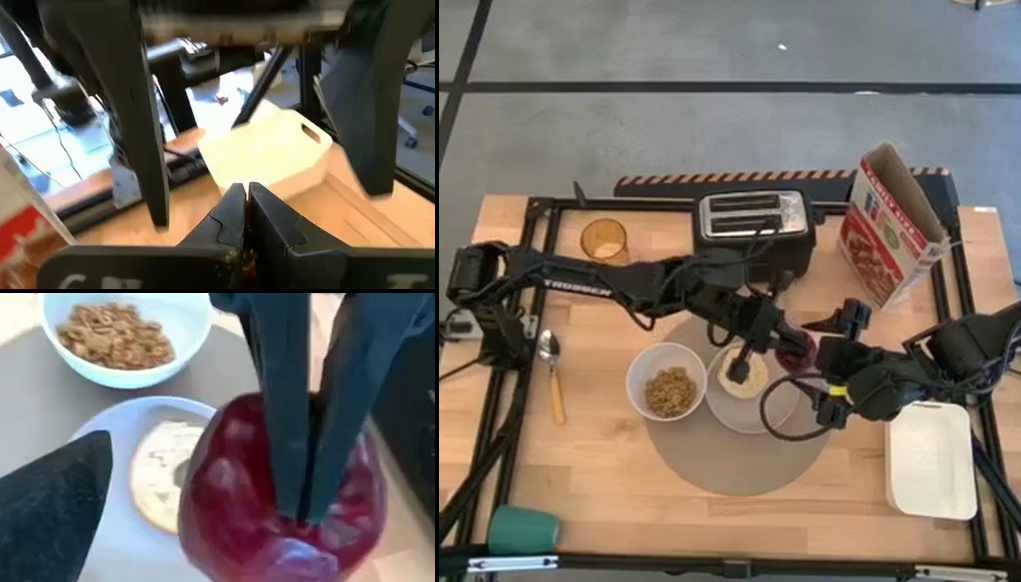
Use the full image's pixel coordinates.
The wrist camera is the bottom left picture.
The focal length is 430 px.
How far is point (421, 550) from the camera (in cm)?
39.2
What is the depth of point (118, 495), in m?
0.35
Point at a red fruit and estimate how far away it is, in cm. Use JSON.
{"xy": [237, 509], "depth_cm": 11.8}
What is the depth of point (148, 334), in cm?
42.9
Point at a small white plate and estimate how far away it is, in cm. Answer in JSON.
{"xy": [110, 568], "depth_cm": 32.6}
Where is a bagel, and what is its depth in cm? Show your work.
Position in the image: (158, 470)
Edges: (148, 520), (173, 421)
Size in the image = √((173 - 148)² + (520 - 421)²) = 102 px
Physical size ≈ 9.1 cm
Distance = focal length · physical size / size in the image = 430 · 9.1 / 102 = 38.4 cm
